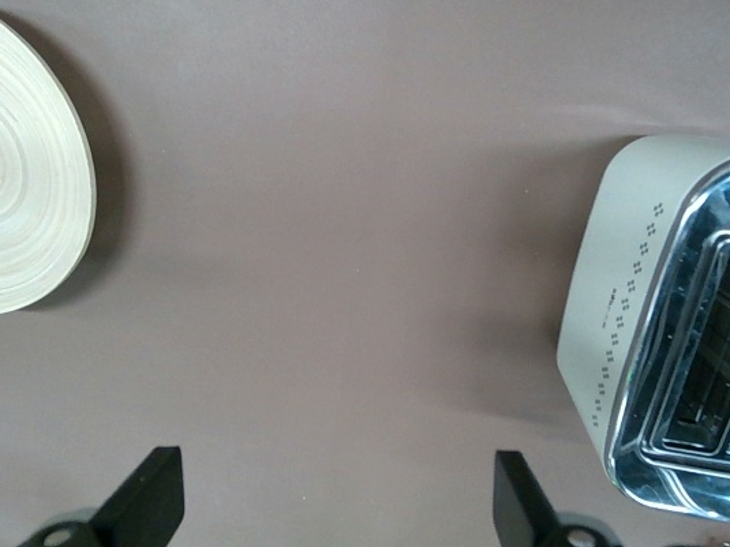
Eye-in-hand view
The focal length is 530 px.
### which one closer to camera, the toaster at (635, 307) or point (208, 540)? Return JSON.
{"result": "toaster at (635, 307)"}

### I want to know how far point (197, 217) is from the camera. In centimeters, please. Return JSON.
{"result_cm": 52}

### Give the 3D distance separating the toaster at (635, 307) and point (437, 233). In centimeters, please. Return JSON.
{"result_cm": 20}

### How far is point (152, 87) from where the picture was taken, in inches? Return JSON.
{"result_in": 19}

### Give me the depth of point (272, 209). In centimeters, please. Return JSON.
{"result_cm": 51}

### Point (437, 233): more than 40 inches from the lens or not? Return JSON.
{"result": false}

